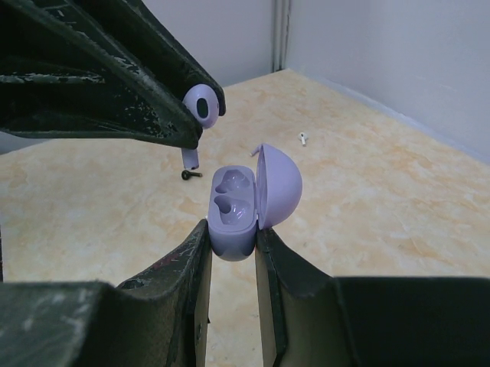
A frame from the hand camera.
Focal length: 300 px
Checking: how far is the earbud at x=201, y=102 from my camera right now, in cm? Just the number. 10
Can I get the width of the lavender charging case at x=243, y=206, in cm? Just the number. 5
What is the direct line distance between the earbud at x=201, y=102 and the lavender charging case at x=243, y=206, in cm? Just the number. 5
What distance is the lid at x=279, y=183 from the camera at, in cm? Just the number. 12
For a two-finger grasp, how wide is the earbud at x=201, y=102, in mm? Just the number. 14
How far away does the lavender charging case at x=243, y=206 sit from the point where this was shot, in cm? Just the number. 13
